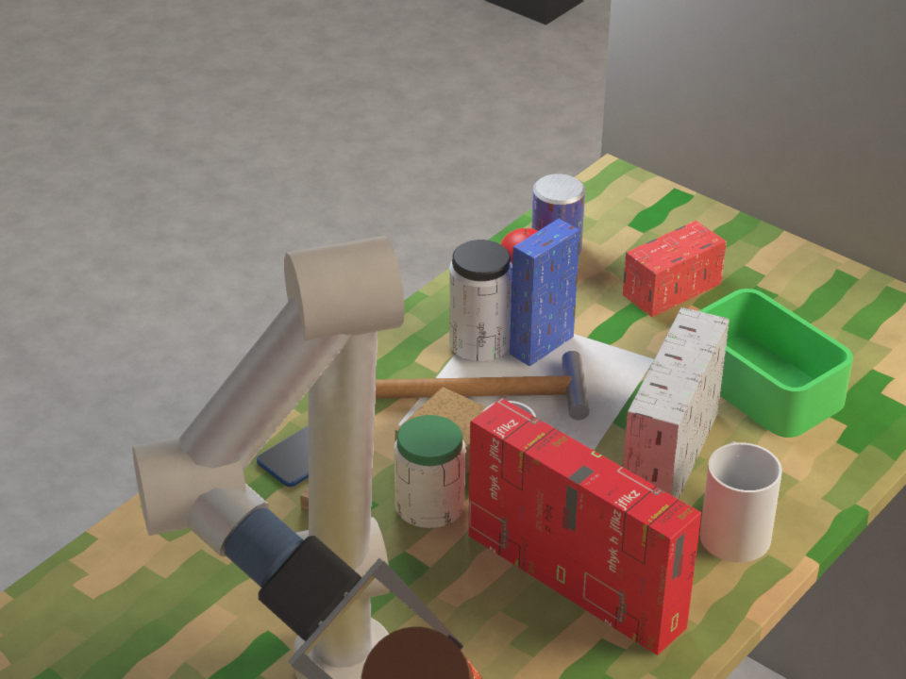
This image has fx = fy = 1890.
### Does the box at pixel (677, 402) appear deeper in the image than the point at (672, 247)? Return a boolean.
false

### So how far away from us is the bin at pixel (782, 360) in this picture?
2.55 m

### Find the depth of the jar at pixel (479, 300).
2.47 m

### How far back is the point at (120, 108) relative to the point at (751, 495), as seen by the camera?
2.53 m

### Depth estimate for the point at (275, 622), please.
2.18 m

